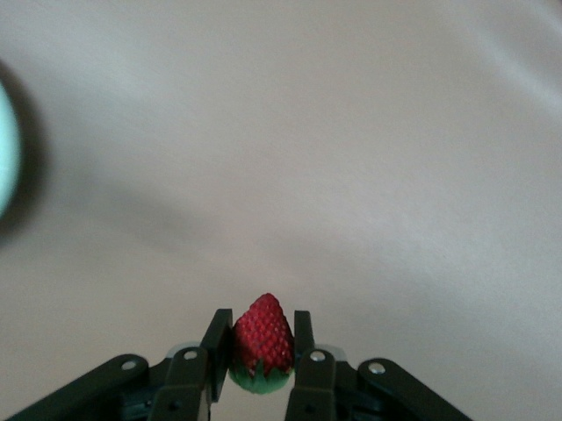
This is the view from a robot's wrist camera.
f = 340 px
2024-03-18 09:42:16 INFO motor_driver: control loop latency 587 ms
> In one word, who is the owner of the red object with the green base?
Unknown
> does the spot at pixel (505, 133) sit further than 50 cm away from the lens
nope
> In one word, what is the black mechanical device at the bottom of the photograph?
Gripper
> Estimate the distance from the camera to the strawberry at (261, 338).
It's about 13.6 cm away.
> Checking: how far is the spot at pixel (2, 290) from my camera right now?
28.9 cm or so.
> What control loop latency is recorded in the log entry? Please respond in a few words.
587 ms
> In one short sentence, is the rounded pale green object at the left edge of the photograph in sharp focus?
No, the pale green object appears blurred.
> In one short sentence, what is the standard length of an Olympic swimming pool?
An Olympic swimming pool is 50 metres long.
